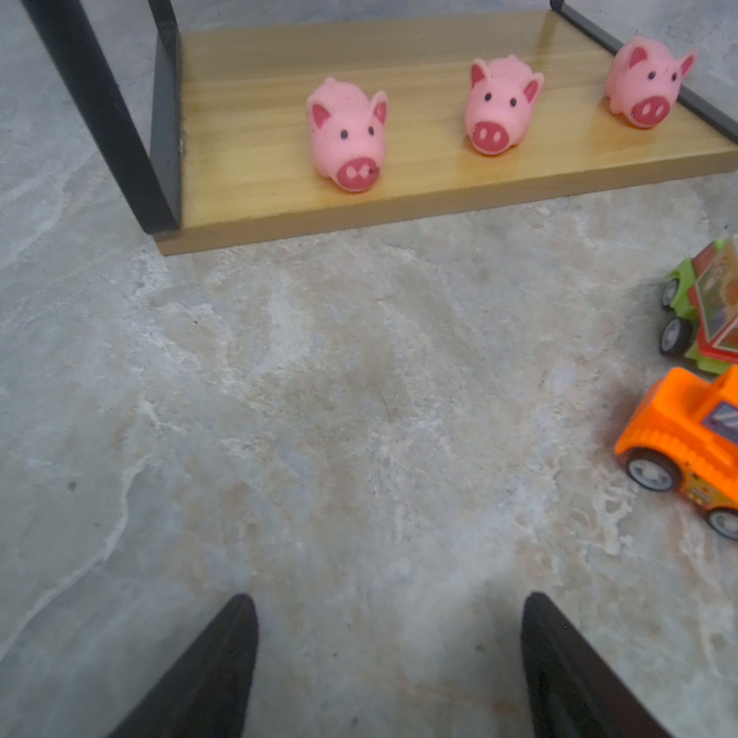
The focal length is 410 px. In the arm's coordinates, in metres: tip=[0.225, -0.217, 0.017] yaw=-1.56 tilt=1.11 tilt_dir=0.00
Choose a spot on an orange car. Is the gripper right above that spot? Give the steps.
Orange car: at (704, 444)
Where the gripper would land: (386, 623)
Gap right in the image ≈ 0.081 m
Gap up in the image ≈ 0.034 m
Image right, in the arm's axes = (cos(yaw), sin(yaw)) = (cos(-1.56), sin(-1.56)) = (0.011, -1.000)
Image up, in the arm's axes = (-sin(yaw), cos(yaw)) = (1.000, 0.011)
Move = gap right * image right + gap up * image up = 0.081 * (0.011, -1.000) + 0.034 * (1.000, 0.011) = (0.035, -0.081) m
Goal = tip + move = (0.225, -0.217) + (0.035, -0.081) = (0.260, -0.298) m
Length of the move = sqrt(0.035^2 + (-0.081)^2) = 0.088 m
Lined up (within 0.02 m)? 0.088 >= 0.02, so no
